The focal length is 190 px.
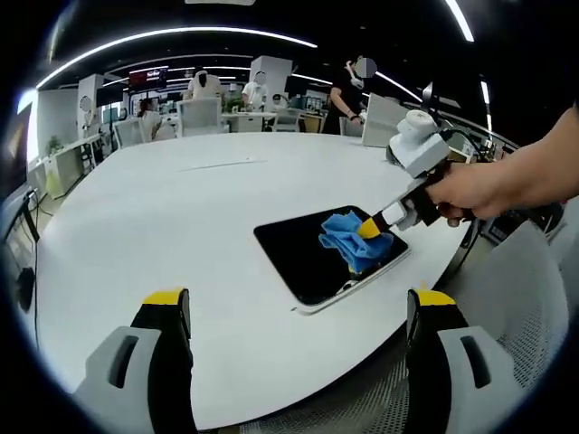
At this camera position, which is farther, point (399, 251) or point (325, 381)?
point (399, 251)

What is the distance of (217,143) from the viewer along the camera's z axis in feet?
2.743

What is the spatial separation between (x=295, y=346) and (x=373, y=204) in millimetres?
373

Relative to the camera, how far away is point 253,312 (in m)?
0.188

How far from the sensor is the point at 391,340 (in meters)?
0.169

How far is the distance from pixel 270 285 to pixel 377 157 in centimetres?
95.9

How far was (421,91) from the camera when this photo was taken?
4.133 metres

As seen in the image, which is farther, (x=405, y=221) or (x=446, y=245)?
(x=446, y=245)

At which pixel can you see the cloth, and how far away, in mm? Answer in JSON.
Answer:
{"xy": [348, 240], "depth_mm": 286}

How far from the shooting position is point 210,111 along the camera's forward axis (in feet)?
4.806

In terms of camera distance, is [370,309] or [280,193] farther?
[280,193]

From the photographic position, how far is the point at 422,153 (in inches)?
7.00

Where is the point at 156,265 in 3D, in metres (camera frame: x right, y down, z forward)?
(-0.197, 0.065, 0.211)

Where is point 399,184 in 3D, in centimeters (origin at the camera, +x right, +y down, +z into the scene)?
(36.7, -12.3, 61.1)

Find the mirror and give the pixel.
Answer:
[327,256]

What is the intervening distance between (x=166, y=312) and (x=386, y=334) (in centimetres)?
21.5

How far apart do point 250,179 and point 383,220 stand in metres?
0.356

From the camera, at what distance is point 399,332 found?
177 mm

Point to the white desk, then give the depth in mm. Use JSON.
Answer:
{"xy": [163, 226], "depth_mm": 282}

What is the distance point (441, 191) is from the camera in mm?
171
